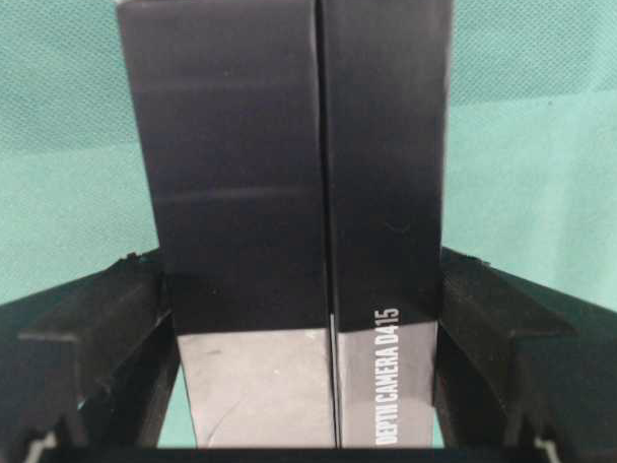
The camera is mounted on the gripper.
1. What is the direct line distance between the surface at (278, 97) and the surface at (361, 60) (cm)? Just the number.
1.5
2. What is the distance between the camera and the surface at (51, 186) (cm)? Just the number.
20.5
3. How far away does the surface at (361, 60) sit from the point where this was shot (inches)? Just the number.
4.1
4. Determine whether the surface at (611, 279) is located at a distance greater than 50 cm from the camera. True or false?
false
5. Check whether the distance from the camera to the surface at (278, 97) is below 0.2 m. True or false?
true
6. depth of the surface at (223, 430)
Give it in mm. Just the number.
135
